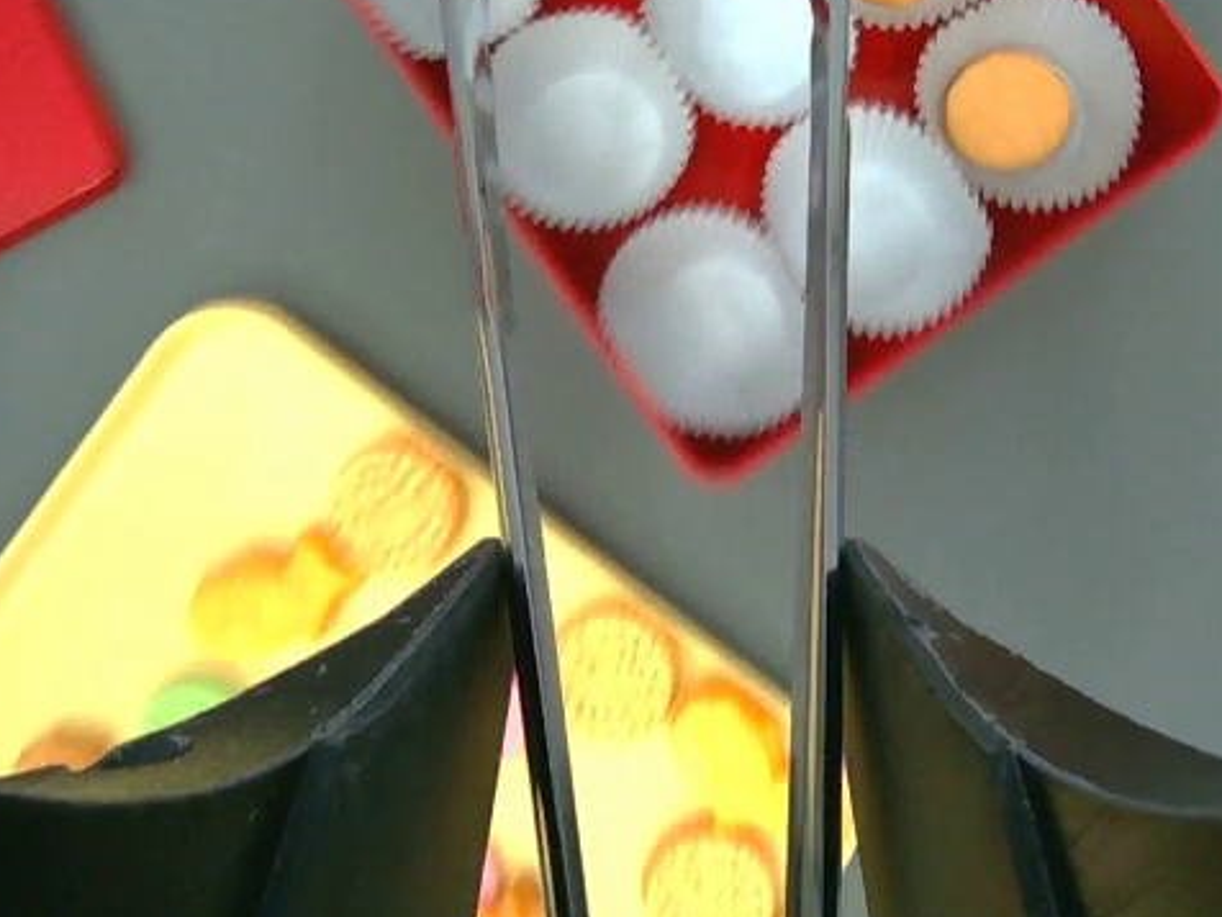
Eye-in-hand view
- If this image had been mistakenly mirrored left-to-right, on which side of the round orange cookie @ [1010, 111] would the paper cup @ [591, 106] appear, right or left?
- Right
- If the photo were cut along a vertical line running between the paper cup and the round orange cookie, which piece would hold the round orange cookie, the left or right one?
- Right
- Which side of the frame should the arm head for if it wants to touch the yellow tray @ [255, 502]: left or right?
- Left
